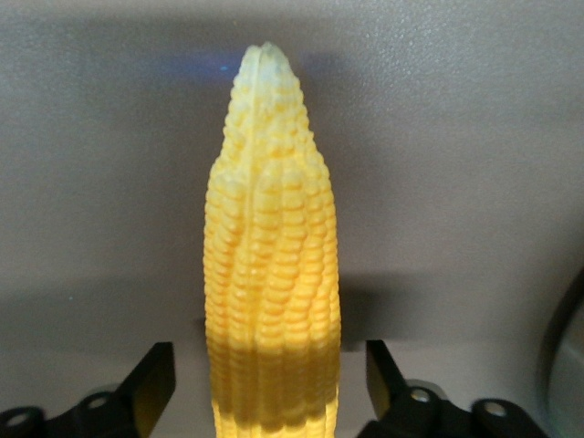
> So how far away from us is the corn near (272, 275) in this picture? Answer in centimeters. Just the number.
10.0
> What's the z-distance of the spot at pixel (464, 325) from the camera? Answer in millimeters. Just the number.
154
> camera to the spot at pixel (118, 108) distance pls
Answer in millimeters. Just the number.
117
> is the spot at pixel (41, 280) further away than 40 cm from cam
No.
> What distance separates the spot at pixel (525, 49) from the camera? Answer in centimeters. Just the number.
11.0
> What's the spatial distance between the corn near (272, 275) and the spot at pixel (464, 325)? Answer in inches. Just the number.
4.0
